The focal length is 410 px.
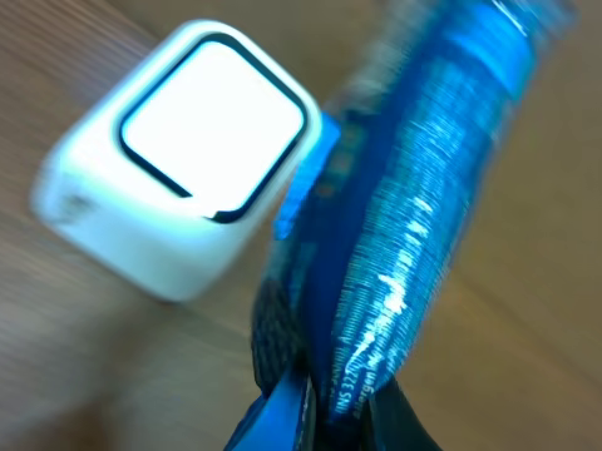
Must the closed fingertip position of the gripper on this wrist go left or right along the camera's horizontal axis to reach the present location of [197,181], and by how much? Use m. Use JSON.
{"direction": "left", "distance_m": 0.057}

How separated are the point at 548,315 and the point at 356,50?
1.130ft

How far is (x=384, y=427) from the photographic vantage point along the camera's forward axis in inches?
2.33

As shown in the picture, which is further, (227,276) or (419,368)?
(419,368)

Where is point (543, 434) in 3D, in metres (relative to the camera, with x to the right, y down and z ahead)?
(0.238, 0.205, 0.376)

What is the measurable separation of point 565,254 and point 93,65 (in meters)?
0.396

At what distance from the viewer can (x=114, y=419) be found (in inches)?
8.01

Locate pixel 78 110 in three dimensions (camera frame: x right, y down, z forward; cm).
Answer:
(-13.2, -6.9, 25.4)

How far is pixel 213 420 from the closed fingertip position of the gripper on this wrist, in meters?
0.160

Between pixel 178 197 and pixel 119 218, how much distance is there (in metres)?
0.027

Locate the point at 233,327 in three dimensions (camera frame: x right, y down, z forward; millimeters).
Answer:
(-40, 62, 253)

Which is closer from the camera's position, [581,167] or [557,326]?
[581,167]

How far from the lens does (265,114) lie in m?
0.217

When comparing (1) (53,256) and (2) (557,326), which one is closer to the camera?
(1) (53,256)

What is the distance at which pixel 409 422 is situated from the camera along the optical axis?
0.198 ft

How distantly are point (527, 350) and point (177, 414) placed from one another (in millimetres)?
366

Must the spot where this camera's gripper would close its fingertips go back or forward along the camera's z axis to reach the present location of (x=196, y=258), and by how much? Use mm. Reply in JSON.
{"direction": "forward", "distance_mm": 102}

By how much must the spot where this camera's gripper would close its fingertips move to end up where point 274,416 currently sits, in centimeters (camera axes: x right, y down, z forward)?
(-1.3, -0.4, -3.0)

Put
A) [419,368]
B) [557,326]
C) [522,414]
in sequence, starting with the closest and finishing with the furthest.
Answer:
[419,368], [522,414], [557,326]

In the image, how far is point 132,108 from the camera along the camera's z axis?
0.192 metres

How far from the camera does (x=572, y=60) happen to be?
0.227 meters

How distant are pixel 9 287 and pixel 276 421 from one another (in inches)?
7.59

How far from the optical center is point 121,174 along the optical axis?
18.5 cm

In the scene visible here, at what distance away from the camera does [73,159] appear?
0.180 m

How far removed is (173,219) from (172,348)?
0.081 m

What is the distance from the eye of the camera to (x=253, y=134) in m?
0.213

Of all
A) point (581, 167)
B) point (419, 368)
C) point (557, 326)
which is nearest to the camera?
point (581, 167)
